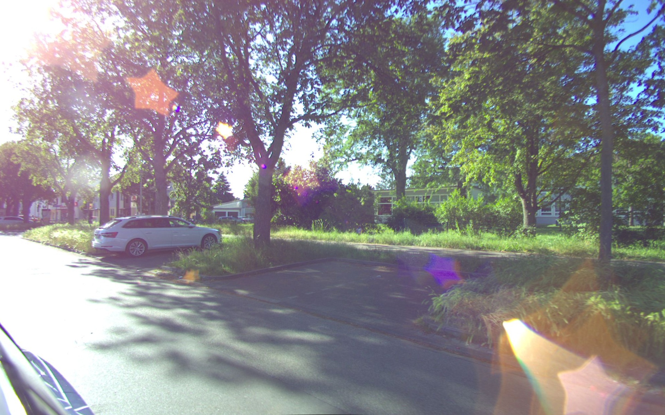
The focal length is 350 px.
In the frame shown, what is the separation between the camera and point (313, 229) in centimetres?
2097

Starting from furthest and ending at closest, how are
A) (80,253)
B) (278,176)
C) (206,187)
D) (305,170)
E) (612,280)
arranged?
(206,187) → (278,176) → (305,170) → (80,253) → (612,280)

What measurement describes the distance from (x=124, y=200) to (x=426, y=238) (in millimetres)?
48499

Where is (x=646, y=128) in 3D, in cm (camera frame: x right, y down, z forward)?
(1146, -273, 1243)

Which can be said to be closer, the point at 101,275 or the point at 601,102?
the point at 601,102

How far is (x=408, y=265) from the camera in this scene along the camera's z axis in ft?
30.9

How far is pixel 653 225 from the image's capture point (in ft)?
38.6

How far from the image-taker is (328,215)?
2103 centimetres

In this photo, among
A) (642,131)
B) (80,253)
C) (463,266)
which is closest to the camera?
(463,266)

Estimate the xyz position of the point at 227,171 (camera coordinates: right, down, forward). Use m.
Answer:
(-3.93, -1.34, 13.65)

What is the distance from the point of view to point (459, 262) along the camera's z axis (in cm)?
916

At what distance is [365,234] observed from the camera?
61.2 feet

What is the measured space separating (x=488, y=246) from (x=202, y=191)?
3046 cm

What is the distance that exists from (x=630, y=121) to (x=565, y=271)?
836 centimetres

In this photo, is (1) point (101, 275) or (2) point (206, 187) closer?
(1) point (101, 275)

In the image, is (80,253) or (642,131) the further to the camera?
(80,253)

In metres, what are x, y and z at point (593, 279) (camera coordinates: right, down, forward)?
(4.19, 1.12, 5.44)

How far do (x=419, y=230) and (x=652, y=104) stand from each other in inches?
400

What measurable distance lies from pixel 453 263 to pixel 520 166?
21.4 ft

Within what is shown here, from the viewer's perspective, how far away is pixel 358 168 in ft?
107

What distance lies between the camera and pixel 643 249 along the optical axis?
11272mm

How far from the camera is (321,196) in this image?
2258cm

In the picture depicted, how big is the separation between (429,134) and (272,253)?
579 cm
